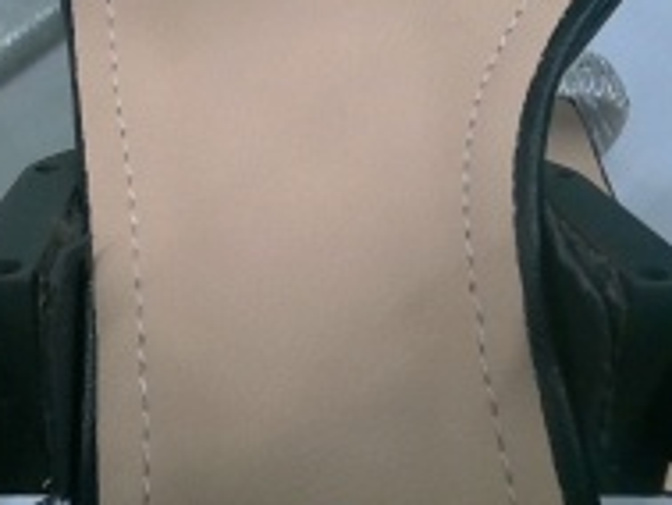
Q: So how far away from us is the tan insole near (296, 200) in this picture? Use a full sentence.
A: From the lens, the tan insole near (296, 200) is about 8.5 cm away.
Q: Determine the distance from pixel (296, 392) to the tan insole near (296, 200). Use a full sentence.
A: distance from pixel (296, 392) to the tan insole near (296, 200) is roughly 2.1 cm
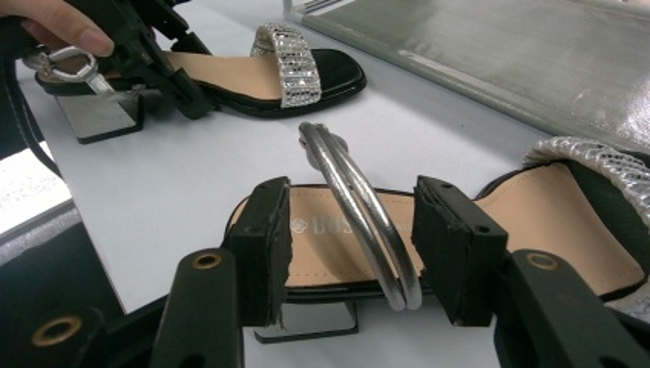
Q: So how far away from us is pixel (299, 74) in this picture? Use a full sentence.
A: From the lens, pixel (299, 74) is about 25.4 cm away.
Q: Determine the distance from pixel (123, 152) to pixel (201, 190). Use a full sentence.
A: distance from pixel (123, 152) to pixel (201, 190) is roughly 8.5 cm
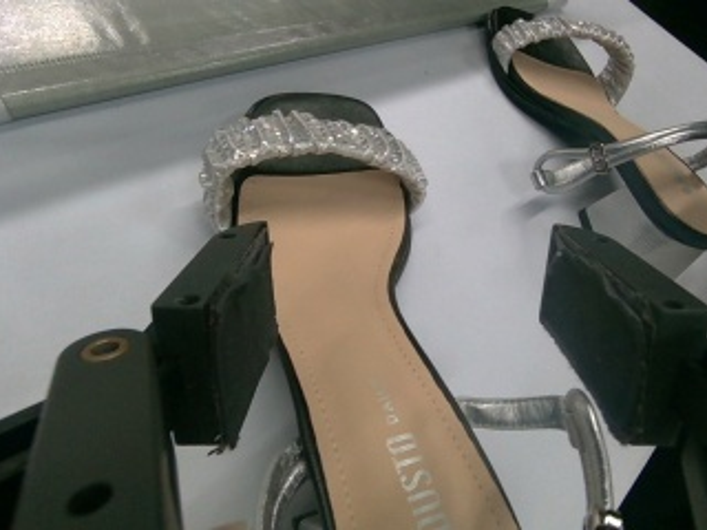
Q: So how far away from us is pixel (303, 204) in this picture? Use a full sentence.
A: From the lens, pixel (303, 204) is about 20.2 cm away.
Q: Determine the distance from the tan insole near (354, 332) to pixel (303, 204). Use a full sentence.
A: distance from the tan insole near (354, 332) to pixel (303, 204) is roughly 6.7 cm
